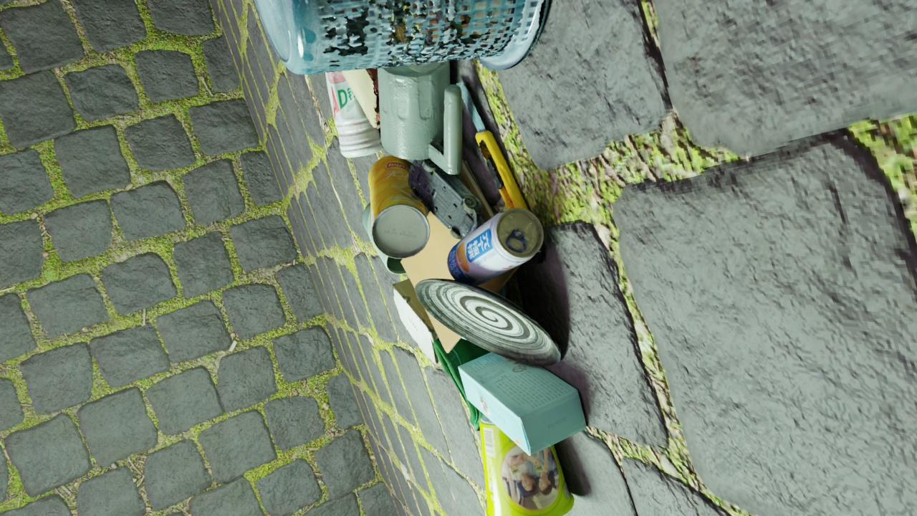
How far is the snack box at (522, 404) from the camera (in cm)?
76.7
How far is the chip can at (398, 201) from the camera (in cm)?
85.9
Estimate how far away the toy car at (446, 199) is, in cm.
75.7
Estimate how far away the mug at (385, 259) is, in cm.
99.8
